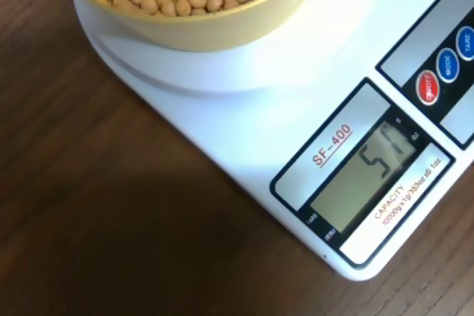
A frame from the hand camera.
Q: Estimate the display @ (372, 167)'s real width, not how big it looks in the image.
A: Close to 0.7 inches.
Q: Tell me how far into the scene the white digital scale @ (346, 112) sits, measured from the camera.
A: That's 7.2 inches.
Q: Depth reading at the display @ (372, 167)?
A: Its depth is about 7.1 inches.
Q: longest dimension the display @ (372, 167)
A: Around 2.0 inches long.
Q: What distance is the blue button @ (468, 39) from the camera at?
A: Roughly 7.5 inches.
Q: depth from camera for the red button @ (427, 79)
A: I'd say 7.4 inches.
